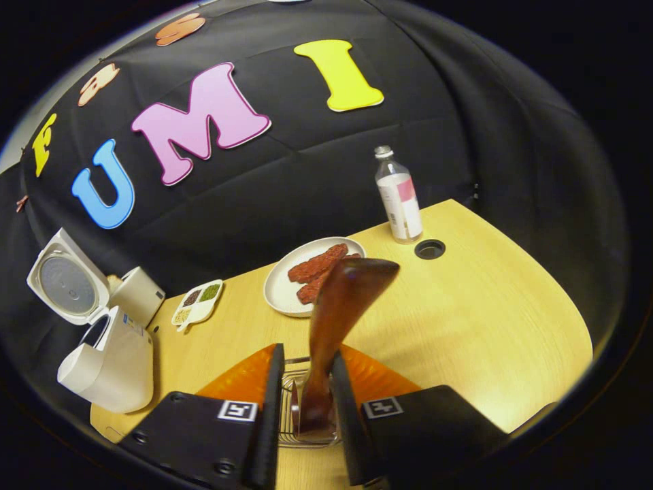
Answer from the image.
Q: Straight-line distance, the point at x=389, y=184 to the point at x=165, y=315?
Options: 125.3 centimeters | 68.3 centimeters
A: 68.3 centimeters
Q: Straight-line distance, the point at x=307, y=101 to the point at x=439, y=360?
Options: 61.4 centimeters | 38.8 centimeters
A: 61.4 centimeters
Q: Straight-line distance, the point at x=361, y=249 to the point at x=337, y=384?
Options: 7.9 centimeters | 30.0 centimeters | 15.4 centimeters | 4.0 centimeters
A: 30.0 centimeters
